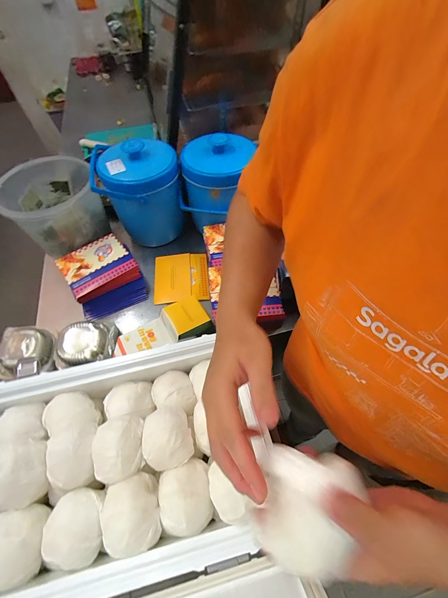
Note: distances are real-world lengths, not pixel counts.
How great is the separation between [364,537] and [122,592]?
328mm

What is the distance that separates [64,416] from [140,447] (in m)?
0.151

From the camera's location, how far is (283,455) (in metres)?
0.246

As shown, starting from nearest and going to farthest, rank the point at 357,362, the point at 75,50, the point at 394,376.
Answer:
the point at 394,376, the point at 357,362, the point at 75,50

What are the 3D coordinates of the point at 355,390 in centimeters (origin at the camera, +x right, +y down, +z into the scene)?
(14.8, 10.3, 30.4)

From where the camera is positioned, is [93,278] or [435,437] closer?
[435,437]

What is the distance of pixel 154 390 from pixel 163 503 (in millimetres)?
177

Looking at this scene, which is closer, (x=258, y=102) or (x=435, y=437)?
(x=435, y=437)

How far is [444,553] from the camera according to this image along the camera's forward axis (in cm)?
20.7

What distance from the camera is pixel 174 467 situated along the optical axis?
16.48 inches

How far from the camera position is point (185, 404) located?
489 millimetres

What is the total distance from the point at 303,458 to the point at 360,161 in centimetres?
25.0

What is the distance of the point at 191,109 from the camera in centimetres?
79.5

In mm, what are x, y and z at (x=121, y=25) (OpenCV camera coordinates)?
(-615, -1642, 1626)

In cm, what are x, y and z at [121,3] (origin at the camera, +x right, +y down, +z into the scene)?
(-60.4, -174.4, 159.7)

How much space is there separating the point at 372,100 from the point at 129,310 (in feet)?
2.320

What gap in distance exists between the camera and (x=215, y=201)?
749mm

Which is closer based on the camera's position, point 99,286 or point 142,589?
point 142,589

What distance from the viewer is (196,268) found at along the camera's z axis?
2.720ft

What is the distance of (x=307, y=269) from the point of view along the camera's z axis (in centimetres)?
28.0

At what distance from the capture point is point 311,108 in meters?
0.223

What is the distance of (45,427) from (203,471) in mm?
288

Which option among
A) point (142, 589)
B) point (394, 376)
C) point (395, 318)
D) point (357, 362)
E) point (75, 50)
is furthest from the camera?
point (75, 50)
